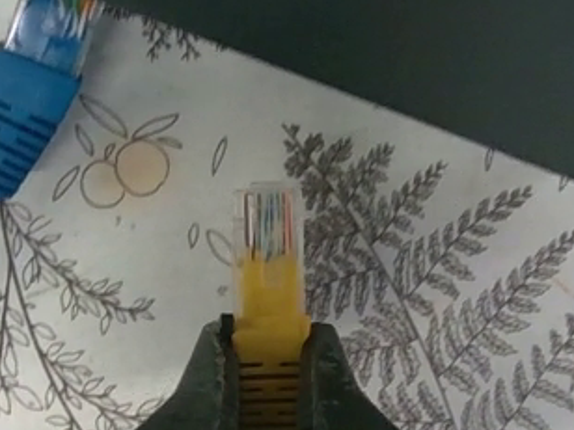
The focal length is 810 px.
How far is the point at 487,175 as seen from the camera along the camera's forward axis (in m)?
0.16

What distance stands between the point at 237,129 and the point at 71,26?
3.9 cm

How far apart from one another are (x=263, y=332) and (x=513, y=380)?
0.252 feet

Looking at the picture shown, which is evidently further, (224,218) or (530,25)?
(224,218)

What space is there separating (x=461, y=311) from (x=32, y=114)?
0.10 meters

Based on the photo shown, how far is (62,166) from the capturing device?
14.1 cm

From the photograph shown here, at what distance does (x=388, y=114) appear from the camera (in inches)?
6.09

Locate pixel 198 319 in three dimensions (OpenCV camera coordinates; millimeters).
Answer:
(-17, 20, 156)

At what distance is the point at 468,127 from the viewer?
0.13 metres

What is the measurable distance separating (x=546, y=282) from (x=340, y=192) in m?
0.05

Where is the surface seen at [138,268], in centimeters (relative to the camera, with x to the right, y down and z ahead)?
(-2.8, 1.0, 15.0)

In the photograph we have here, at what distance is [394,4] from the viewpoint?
0.400 ft

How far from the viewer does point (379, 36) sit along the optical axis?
123 millimetres

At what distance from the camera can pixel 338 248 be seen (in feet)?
0.53

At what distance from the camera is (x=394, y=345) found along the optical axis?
0.17 meters

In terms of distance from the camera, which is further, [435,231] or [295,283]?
[435,231]

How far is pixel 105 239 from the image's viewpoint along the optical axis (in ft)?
0.48

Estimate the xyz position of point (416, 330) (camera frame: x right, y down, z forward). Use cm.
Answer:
(2.7, 2.5, 17.0)

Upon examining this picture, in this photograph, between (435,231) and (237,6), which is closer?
(237,6)

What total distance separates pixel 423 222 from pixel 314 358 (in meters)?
0.05

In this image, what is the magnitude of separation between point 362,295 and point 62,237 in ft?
0.20
